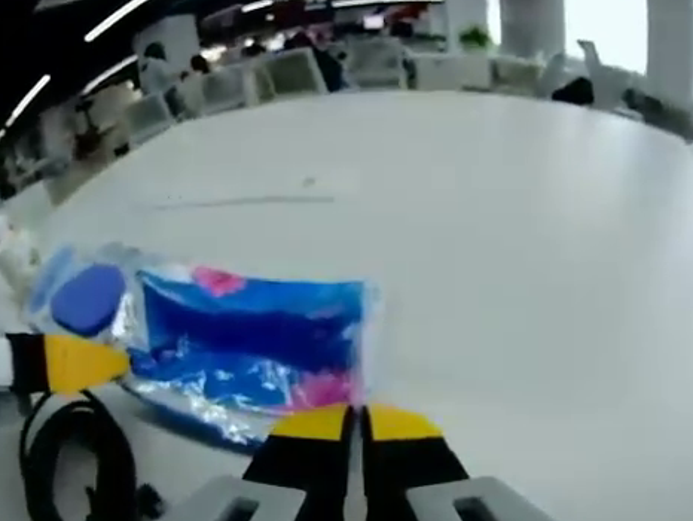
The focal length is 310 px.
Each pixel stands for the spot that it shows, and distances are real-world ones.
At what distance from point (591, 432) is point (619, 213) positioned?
239mm

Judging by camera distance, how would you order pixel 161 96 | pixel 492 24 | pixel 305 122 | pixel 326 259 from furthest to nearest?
pixel 492 24 → pixel 161 96 → pixel 305 122 → pixel 326 259

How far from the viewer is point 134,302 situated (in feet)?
0.636

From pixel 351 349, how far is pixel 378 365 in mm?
28

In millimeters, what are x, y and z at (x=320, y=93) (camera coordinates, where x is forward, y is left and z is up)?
(1758, 164, 1040)

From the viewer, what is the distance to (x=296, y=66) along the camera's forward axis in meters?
1.675

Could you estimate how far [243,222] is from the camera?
0.916ft

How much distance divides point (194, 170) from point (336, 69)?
185.7 cm

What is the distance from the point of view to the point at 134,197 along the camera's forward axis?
15.89 inches

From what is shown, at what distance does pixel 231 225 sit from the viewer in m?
0.278

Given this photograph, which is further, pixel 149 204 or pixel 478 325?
pixel 149 204

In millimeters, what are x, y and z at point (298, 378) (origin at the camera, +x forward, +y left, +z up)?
(132, 22, -52)

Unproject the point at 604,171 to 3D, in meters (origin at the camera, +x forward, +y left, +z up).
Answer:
(0.294, -0.333, 0.117)

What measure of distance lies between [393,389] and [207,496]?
0.347ft

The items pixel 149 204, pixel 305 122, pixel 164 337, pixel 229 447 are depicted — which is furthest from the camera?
pixel 305 122

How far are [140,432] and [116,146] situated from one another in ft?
17.413

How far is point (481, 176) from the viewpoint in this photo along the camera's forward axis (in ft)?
0.976

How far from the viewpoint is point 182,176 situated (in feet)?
1.394

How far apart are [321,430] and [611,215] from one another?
1.029 feet

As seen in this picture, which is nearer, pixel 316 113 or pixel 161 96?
pixel 316 113

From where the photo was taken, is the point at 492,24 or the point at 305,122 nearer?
the point at 305,122

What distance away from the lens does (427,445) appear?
0.075 m

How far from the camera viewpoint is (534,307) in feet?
0.533
